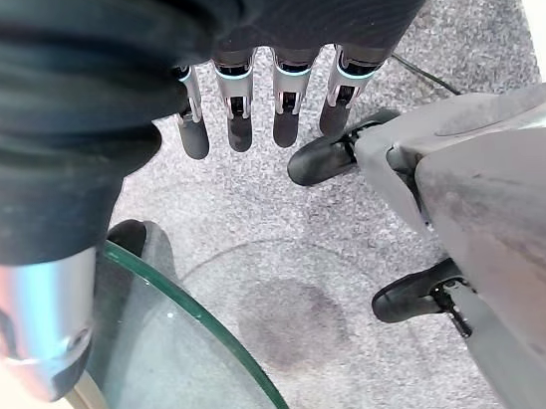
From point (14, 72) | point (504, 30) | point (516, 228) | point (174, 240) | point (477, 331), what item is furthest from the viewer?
point (174, 240)

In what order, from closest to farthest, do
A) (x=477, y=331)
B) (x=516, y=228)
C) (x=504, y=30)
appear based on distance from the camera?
(x=516, y=228) < (x=477, y=331) < (x=504, y=30)

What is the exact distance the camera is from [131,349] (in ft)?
0.688

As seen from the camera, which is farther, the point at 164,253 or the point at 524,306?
the point at 164,253

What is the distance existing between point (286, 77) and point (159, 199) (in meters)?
0.542

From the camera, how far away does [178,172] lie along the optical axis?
60.8 cm

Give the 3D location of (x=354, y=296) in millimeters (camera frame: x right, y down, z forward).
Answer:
(159, 181, 623)

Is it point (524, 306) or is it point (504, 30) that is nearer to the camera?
point (524, 306)

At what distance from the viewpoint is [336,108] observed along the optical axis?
0.499ft

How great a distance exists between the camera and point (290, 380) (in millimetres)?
692

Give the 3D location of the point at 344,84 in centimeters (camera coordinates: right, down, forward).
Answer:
(2.9, -5.0, 13.5)

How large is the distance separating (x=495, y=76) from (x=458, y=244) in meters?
0.497

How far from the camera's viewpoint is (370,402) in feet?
2.216

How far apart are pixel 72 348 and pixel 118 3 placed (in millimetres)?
75

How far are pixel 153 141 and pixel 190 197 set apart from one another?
1.878ft

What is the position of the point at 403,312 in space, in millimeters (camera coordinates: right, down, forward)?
(237, 199, 586)

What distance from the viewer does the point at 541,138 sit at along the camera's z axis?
123mm

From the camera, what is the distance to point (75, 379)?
0.091 metres

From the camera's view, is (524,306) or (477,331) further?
(477,331)

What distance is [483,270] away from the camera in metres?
0.135

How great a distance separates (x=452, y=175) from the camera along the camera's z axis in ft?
0.515

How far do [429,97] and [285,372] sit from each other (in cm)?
60.9

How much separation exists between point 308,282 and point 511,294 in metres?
0.524
